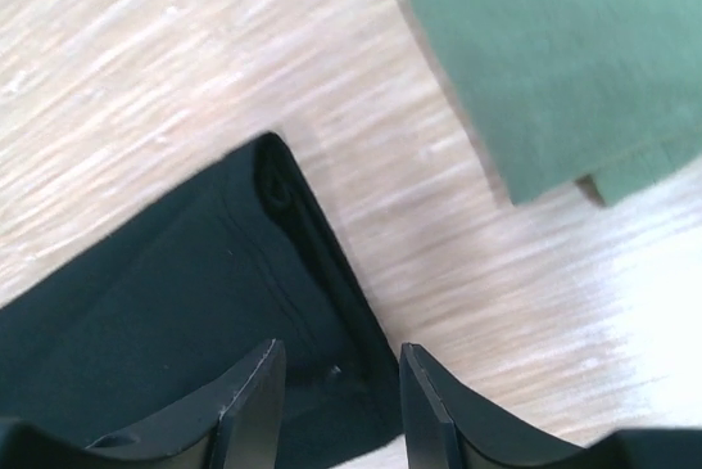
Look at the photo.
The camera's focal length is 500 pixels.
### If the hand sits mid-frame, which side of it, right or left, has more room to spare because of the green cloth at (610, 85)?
left

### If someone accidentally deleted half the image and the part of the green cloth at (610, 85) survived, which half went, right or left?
left

